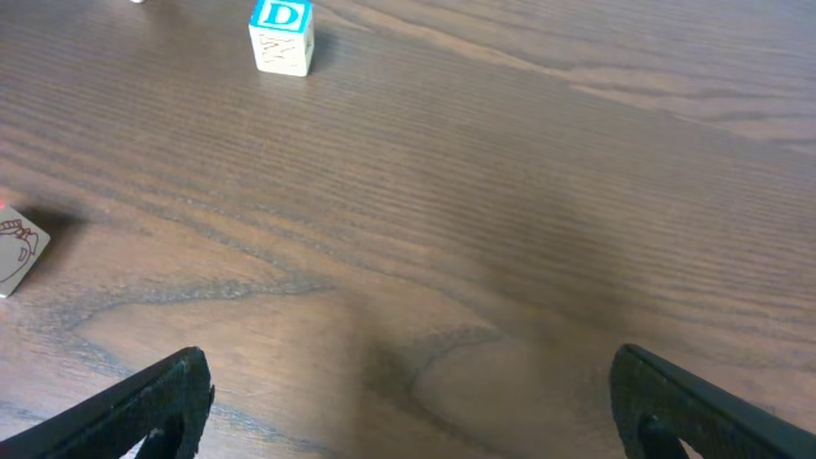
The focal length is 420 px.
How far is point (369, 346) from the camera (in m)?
0.180
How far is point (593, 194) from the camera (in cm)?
23.7
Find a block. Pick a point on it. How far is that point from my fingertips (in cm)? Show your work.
Where the fingertips would meet: pixel (403, 379), depth ≈ 9.5 cm
Block: pixel (282, 23), depth ≈ 22.3 cm
Forward = object depth - fingertip depth = 22.3 - 9.5 = 12.8 cm
Right of the fingertips ≈ -6.6 cm
Down from the fingertips ≈ -14.6 cm
Total distance = √(forward² + right² + down²) = √(12.8² + (-6.6)² + (-14.6)²) = 20.5 cm
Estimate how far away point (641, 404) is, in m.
0.080
